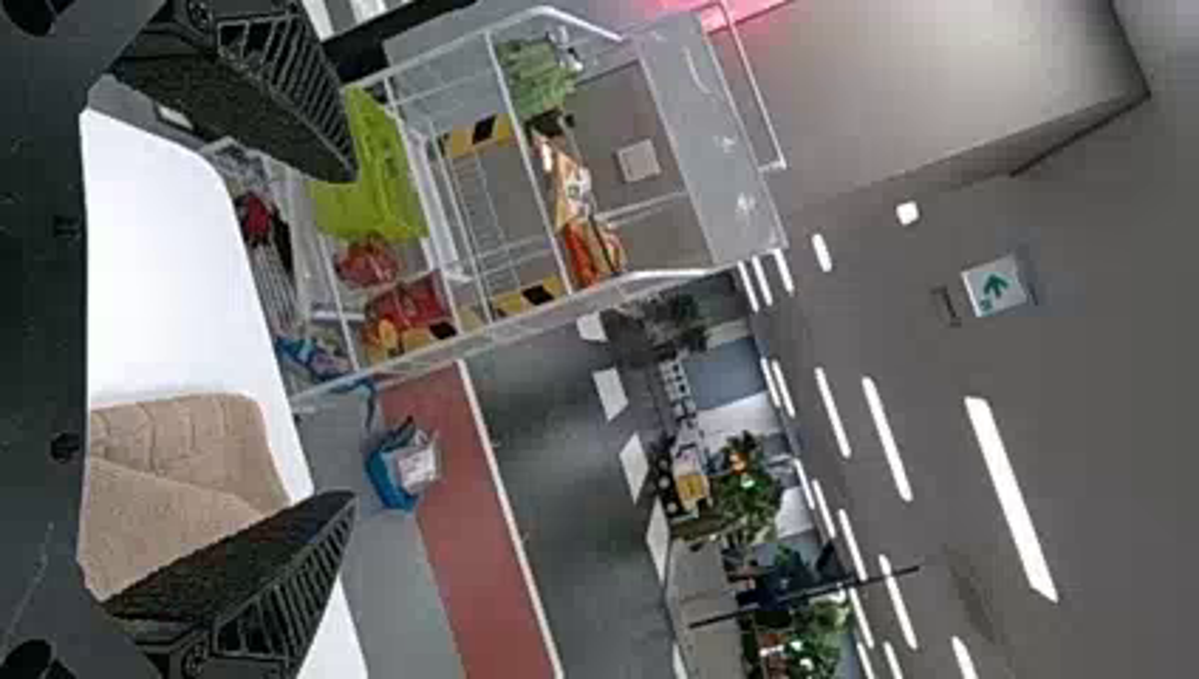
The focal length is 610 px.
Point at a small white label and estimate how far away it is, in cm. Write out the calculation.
Location: (993, 281)
Edges: (971, 296), (1022, 277)
Span in pixels = √((1022 - 971)² + (296 - 277)²) = 54 px
Actual span ≈ 23.4 cm
Distance = focal length · actual span / span in pixels = 610 · 23.4 / 54 = 264.3 cm
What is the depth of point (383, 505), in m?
2.059
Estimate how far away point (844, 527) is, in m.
8.281
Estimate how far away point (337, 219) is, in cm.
148.2
